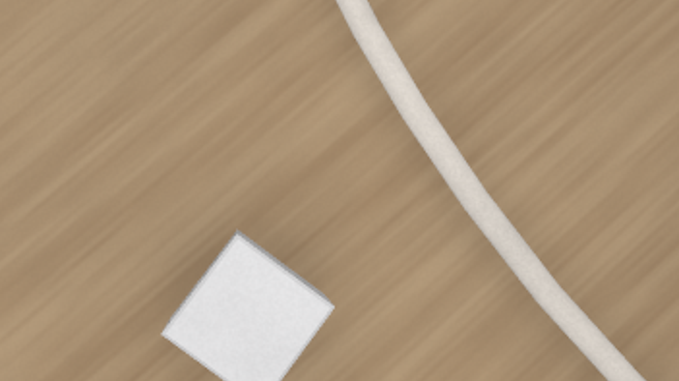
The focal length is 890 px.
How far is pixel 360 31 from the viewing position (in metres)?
0.213

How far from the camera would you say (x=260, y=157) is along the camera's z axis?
21.6 centimetres

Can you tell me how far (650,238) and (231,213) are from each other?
10.6cm

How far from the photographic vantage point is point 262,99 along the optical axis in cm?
21.6

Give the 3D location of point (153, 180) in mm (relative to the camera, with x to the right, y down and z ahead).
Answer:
(-45, -2, 213)

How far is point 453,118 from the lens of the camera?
222 millimetres

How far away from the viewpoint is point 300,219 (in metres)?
0.217

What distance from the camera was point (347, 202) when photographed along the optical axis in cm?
21.9

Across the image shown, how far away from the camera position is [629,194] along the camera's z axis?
22.7cm

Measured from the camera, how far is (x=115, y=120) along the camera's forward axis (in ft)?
0.697

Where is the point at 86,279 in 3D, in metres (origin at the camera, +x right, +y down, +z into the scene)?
(-0.060, 0.021, 0.212)

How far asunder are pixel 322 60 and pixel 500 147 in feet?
0.163
